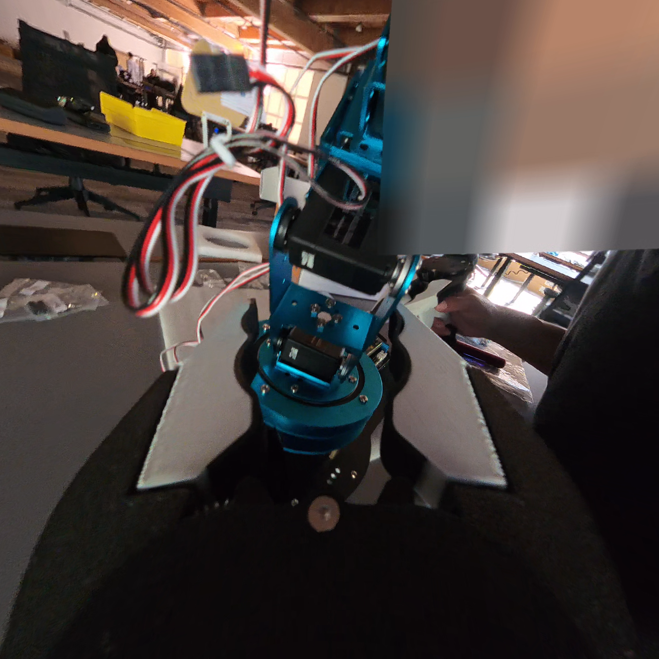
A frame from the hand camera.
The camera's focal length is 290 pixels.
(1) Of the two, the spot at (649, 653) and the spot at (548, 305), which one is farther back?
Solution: spot at (548, 305)
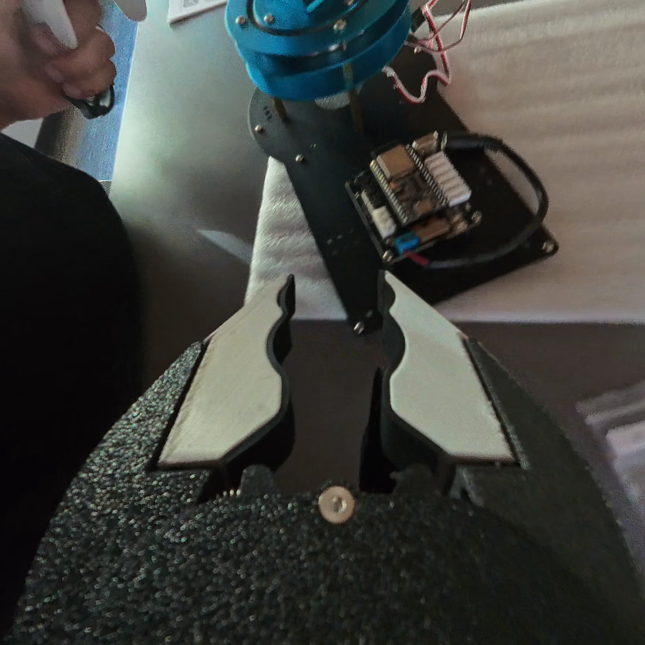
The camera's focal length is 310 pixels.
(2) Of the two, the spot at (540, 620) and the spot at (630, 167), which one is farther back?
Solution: spot at (630, 167)
